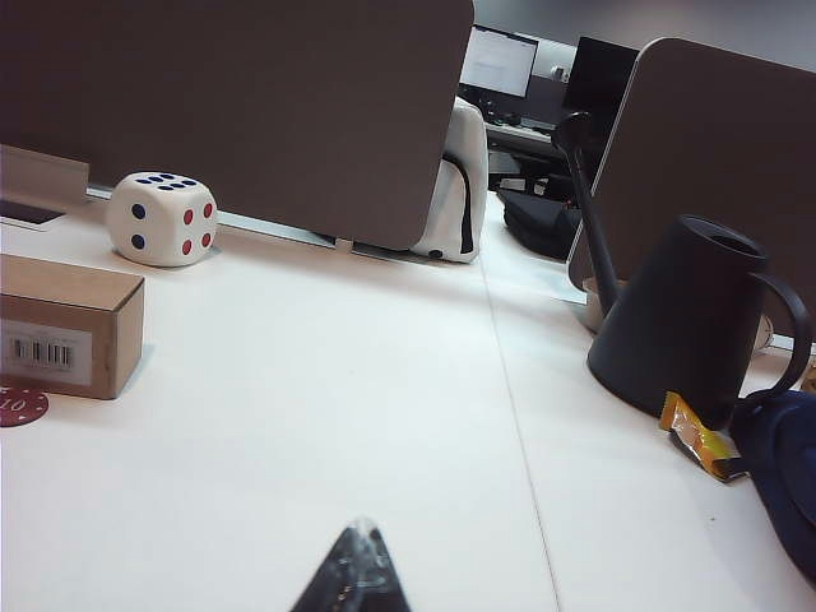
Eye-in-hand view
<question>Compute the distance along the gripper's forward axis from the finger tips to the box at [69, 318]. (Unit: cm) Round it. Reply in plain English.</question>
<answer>Ignoring sideways offset, the box is ahead of the fingertips along the gripper's axis by 24 cm.</answer>
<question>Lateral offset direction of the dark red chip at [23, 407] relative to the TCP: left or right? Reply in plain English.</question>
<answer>Horizontally, the dark red chip at [23, 407] is offset from the gripper to the left.</answer>
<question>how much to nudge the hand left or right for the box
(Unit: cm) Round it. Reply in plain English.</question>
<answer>The side offset from the fingertips to the box works out to 22 cm to the left.</answer>
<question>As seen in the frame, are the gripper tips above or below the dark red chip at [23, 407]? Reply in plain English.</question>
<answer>In the frame, the gripper tips are below the dark red chip at [23, 407].</answer>
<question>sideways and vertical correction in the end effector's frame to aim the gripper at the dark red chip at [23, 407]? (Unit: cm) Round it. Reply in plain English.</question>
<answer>The sideways and vertical offset from the gripper's axis to the dark red chip at [23, 407] is 24 cm to the left and 16 cm down.</answer>
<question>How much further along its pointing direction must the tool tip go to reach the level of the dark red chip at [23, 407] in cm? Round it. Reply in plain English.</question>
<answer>To be level with the dark red chip at [23, 407], the gripper must still advance 21 cm.</answer>
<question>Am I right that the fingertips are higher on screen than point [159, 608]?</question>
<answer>Yes.</answer>
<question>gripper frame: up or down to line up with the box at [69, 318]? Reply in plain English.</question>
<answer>To aim directly at the box at [69, 318], the end effector must shift, in its own frame, down.</answer>
